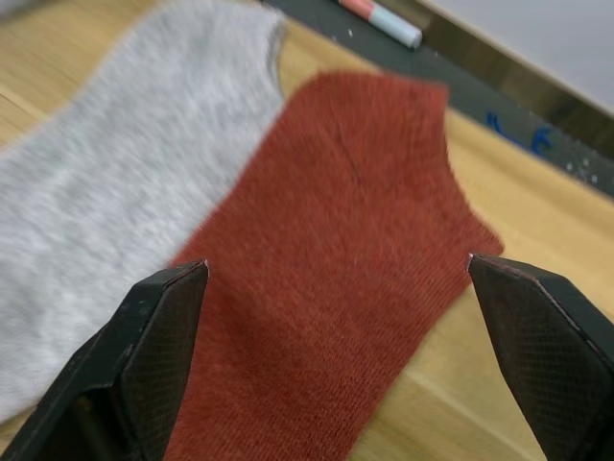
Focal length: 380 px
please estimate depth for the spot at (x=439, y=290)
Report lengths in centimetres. Roughly 12.8 cm
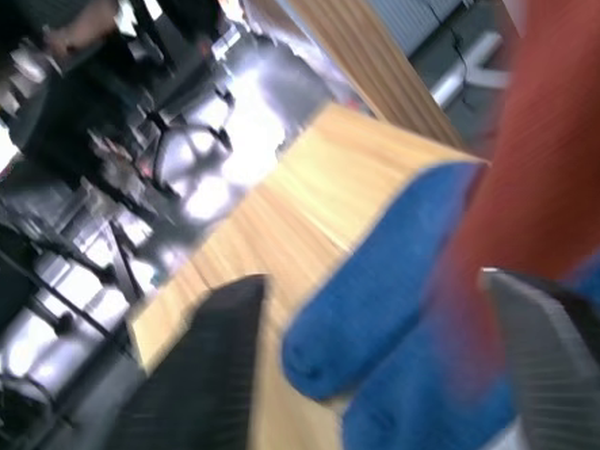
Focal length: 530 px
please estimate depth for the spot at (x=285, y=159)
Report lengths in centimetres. Roughly 57.7 cm
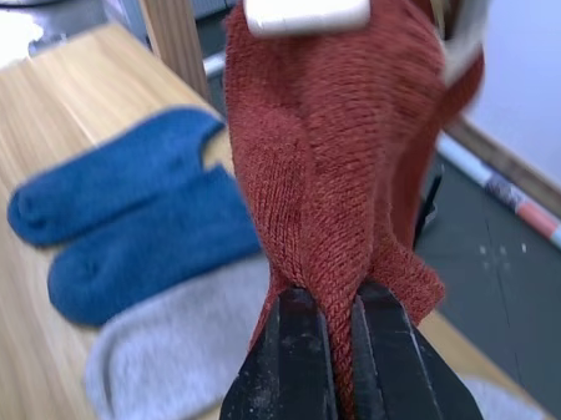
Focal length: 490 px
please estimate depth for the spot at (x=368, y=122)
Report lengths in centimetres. Roughly 9.9 cm
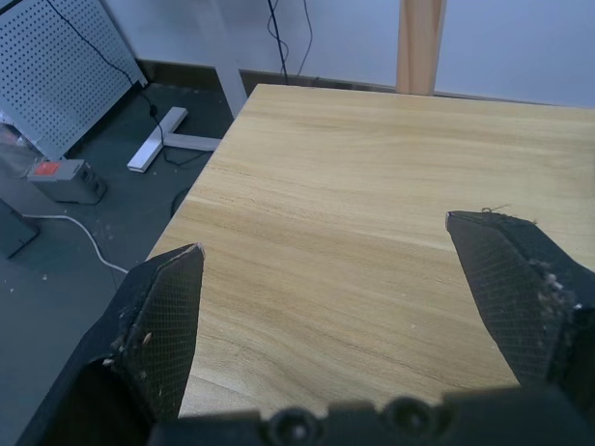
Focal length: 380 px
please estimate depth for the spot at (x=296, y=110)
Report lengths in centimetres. Roughly 27.2 cm
